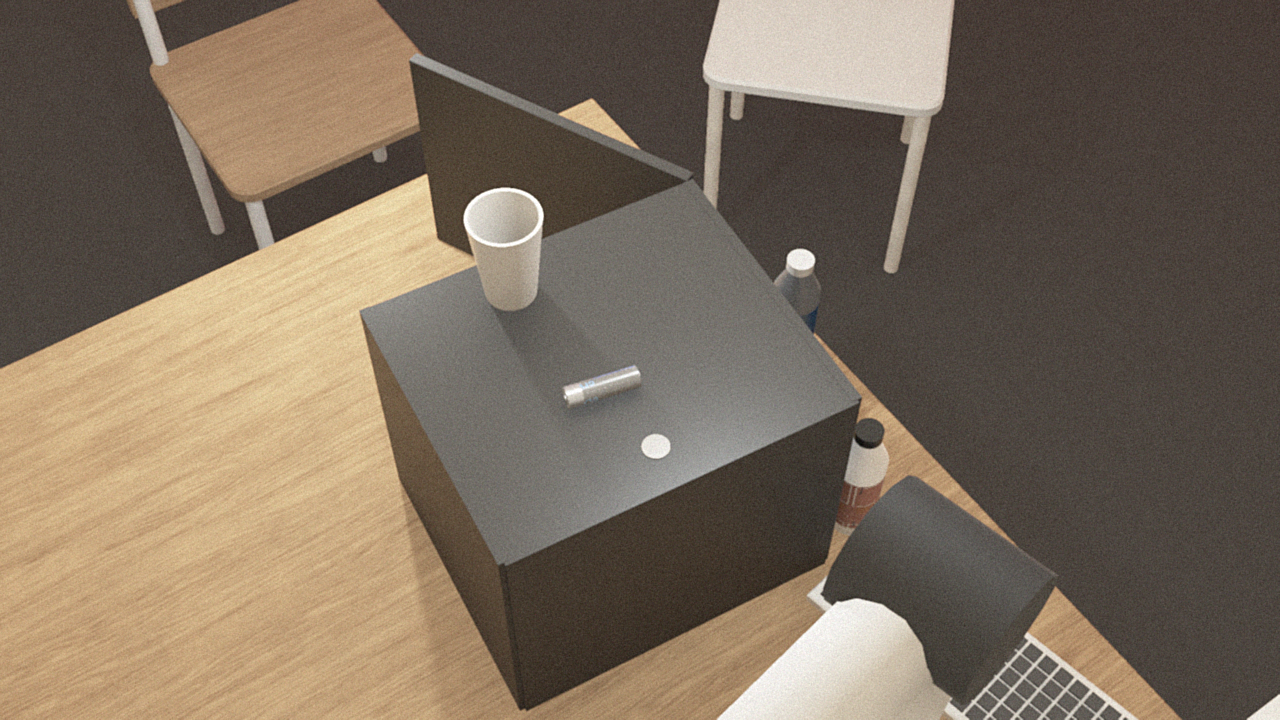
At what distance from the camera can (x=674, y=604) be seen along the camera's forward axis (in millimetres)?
1461

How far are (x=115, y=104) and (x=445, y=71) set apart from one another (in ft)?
6.377

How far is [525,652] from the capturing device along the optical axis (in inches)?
54.09

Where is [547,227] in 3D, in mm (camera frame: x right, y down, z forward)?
(-108, -154, 1703)

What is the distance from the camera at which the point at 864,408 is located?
170.1 centimetres

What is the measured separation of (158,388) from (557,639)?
630 mm

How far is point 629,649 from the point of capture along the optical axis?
1.487 meters

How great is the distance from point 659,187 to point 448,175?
0.319 meters

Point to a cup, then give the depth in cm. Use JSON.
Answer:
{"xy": [509, 261], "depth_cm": 133.3}

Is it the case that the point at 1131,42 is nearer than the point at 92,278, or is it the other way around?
the point at 92,278

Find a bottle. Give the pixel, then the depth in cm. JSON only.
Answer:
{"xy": [862, 475], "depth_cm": 150.4}

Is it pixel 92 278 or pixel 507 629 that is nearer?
pixel 507 629

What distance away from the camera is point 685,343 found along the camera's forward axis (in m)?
1.379

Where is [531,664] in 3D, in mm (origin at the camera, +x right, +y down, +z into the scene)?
(-104, 291, 1399)

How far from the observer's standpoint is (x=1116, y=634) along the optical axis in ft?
8.192

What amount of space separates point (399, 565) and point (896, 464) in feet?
1.851

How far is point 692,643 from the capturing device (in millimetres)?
1519

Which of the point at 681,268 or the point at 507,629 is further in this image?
the point at 681,268

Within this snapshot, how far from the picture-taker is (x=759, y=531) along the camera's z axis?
1.435 meters
